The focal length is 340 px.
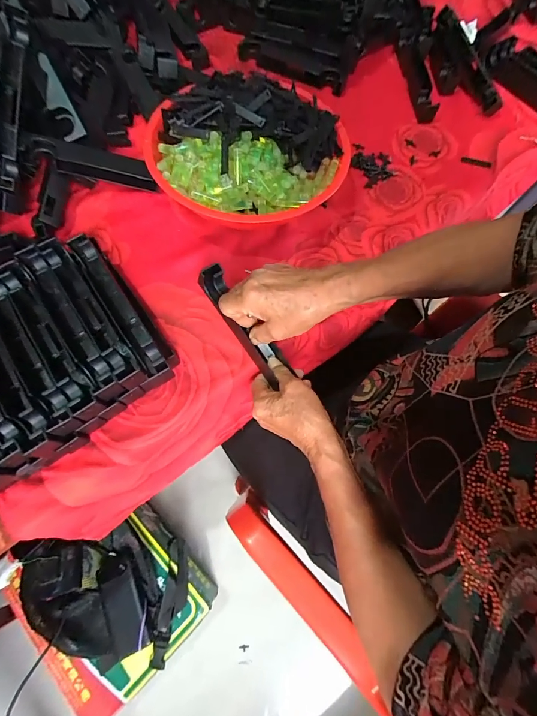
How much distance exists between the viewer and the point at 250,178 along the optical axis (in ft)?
1.41

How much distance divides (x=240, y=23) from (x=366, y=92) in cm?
27.1

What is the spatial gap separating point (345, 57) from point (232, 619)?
1.12m

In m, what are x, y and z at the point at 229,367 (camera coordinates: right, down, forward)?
(-0.045, 0.011, 0.392)

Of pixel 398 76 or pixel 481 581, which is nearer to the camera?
pixel 481 581

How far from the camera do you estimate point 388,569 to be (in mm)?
272

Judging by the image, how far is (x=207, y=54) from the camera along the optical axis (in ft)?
1.93

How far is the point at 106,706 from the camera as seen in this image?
602 millimetres

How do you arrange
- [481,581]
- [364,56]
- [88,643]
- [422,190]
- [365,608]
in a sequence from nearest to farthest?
[481,581] < [365,608] < [422,190] < [364,56] < [88,643]

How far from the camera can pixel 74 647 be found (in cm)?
62.6

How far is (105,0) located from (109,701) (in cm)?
119.2

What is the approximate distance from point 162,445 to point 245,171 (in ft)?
1.14

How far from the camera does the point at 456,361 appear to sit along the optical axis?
0.27 m

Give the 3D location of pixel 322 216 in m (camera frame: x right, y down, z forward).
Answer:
(0.076, -0.200, 0.477)

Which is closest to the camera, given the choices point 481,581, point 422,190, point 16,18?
point 481,581

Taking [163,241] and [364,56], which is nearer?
[163,241]

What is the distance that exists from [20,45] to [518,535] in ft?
2.12

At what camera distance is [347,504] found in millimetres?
299

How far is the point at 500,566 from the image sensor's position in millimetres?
163

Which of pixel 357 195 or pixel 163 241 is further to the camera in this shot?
pixel 357 195

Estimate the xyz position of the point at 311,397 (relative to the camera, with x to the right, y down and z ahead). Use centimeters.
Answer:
(4.4, 4.0, 34.0)

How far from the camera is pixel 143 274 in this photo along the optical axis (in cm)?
43.3

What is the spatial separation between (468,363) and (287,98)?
39.1cm
